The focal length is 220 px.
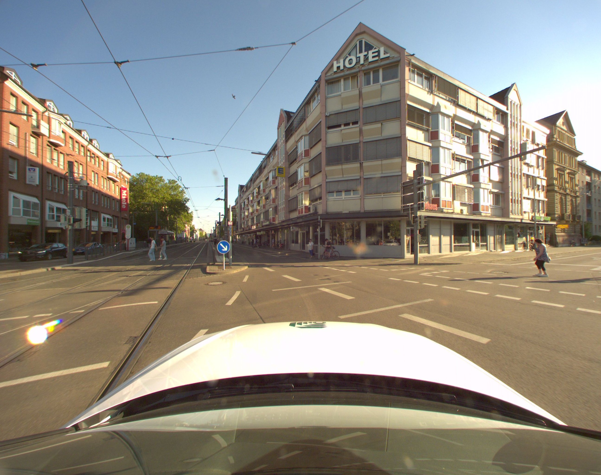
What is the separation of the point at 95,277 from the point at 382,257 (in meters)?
17.3

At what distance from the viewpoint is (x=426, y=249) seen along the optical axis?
64.7 ft

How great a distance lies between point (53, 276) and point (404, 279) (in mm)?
14502

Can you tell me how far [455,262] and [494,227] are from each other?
15.2m

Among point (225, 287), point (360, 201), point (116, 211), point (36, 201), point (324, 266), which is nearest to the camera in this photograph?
point (225, 287)

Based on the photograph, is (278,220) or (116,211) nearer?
(278,220)

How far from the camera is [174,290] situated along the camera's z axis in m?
6.73

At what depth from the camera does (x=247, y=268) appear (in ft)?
37.5

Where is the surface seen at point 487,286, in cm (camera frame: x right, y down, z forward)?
(584, 158, 717)

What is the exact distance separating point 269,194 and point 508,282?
36842mm

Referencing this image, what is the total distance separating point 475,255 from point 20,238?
186 ft

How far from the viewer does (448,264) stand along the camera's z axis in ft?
47.2

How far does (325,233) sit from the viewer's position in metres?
20.9

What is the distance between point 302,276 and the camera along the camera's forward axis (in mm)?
9142

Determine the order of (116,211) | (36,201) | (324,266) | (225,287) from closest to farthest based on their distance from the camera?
(225,287) → (324,266) → (36,201) → (116,211)

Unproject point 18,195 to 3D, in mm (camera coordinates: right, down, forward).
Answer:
(-28547, -4027, 22403)

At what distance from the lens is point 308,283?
7.84 meters

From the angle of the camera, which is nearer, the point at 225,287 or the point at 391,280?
the point at 225,287

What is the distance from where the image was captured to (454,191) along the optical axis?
846 inches

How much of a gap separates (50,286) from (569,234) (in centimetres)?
5826

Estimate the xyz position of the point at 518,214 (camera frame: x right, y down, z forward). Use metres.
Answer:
(24.96, -2.47, 26.29)

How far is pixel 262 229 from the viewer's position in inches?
1613
